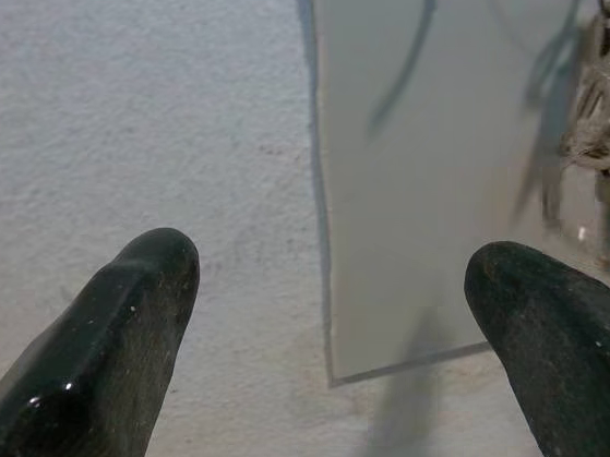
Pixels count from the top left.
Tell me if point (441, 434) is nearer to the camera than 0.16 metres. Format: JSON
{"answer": false}
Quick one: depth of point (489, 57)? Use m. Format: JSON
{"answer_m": 0.173}
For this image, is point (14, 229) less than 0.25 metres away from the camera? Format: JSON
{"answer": true}
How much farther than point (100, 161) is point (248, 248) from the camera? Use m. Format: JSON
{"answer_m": 0.026}
